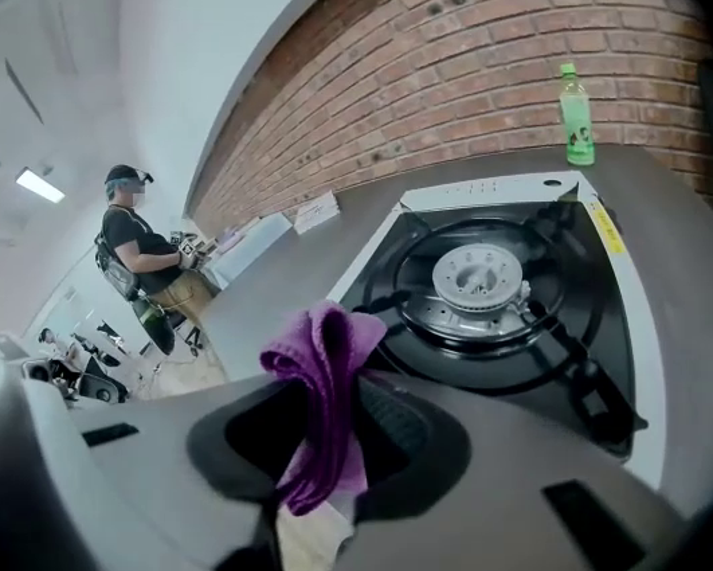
**Question:** The burner at <482, 278> is how far from the camera (inches)? Answer in a sentence.
**Answer:** The burner at <482, 278> is at a depth of 5.9 inches.

**Question:** distance the cloth at <321, 372> and the spot at pixel <188, 171>
(in inches) Answer in a sentence.
**Answer:** The distance separating the cloth at <321, 372> and the spot at pixel <188, 171> is roughly 89.0 inches.

**Question:** Length of the straight line joining the spot at pixel <207, 223> and the burner at <482, 278> (inches)? Answer in a sentence.
**Answer:** The distance from the spot at pixel <207, 223> to the burner at <482, 278> is 142.5 inches.

